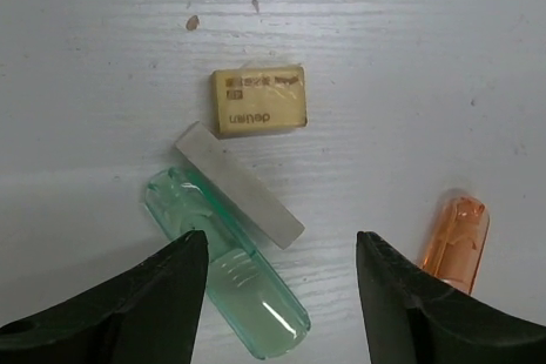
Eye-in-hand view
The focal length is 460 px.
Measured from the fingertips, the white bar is 2.4 cm away.
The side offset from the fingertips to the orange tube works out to 7.5 cm right.
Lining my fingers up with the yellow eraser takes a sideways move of 0.7 cm left.
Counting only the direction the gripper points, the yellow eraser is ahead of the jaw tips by 4.7 cm.
